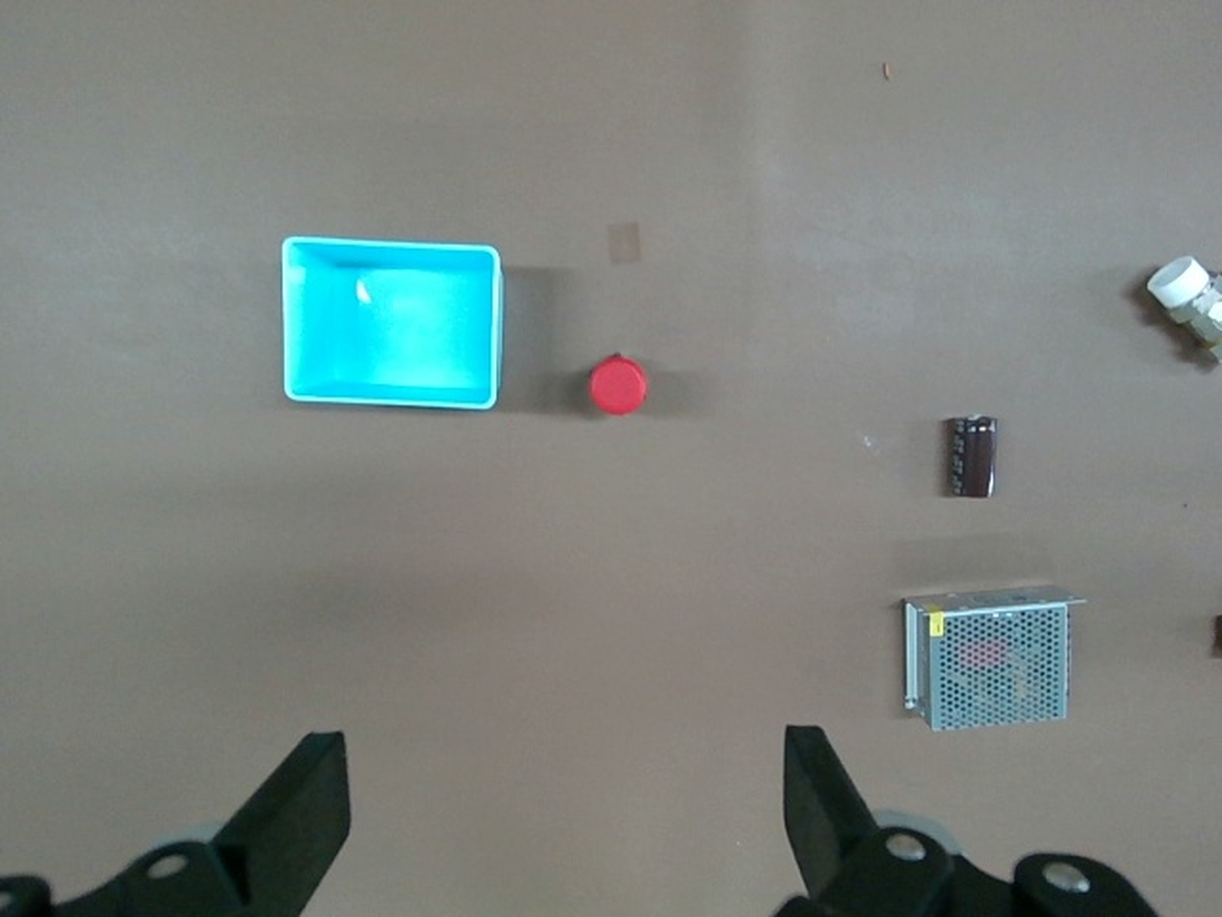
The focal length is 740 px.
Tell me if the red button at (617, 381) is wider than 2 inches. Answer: No
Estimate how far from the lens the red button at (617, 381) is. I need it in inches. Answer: Approximately 19.7 inches.
